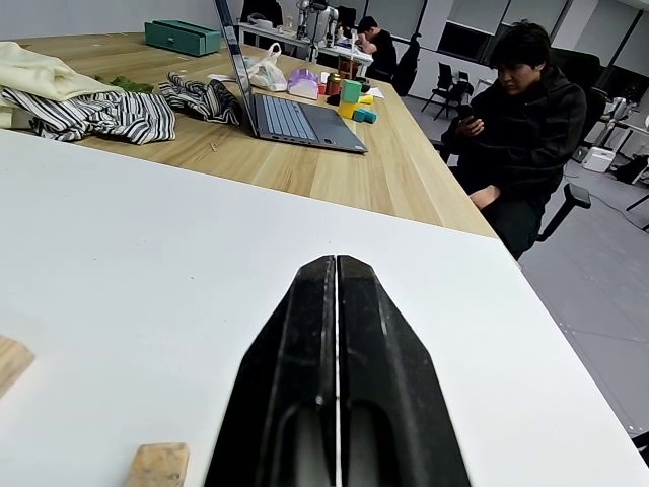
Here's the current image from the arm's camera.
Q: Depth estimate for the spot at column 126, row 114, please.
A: About 19.2 inches
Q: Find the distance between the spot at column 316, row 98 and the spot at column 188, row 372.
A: About 40.7 inches
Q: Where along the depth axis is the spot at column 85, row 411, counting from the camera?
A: About 6.8 inches
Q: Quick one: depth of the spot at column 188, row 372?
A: About 8.0 inches
